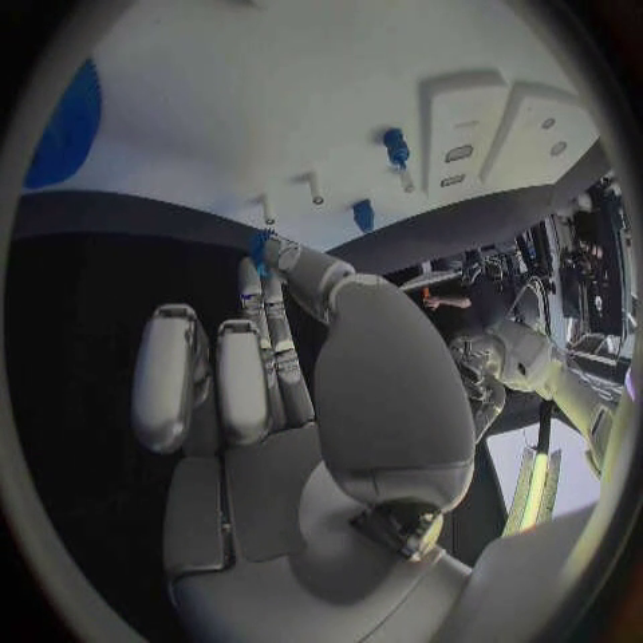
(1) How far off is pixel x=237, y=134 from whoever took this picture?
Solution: Roughly 71 millimetres from the viewpoint.
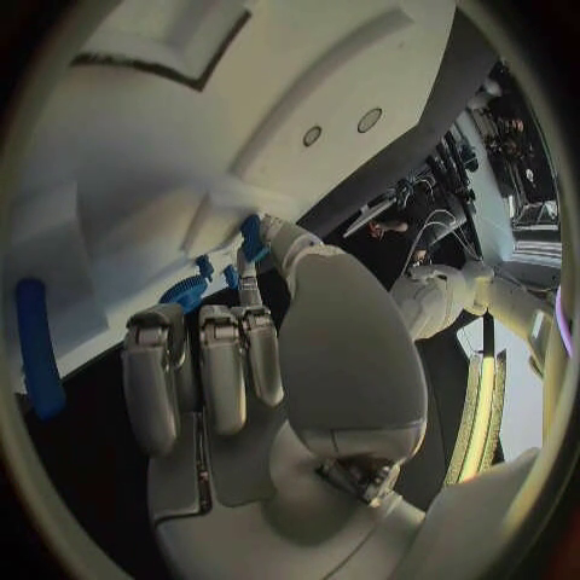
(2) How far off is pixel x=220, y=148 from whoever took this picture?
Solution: Roughly 62 millimetres from the viewpoint.
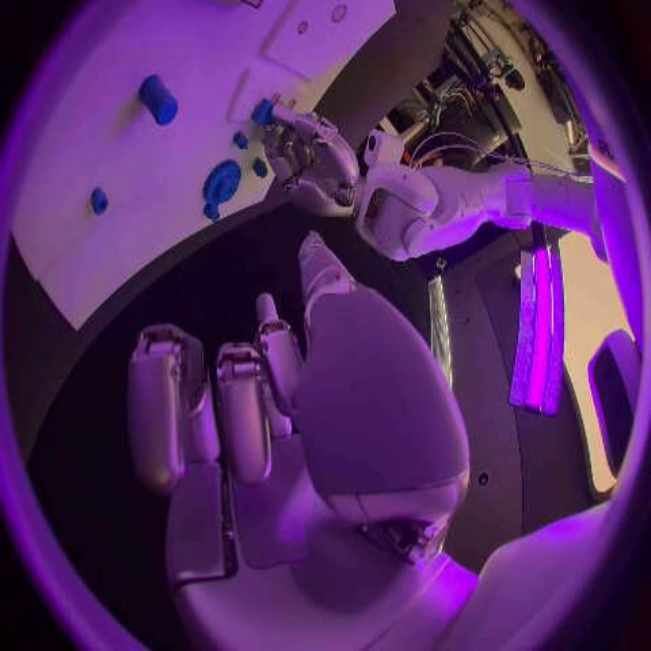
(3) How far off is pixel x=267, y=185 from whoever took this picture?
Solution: Roughly 332 millimetres from the viewpoint.
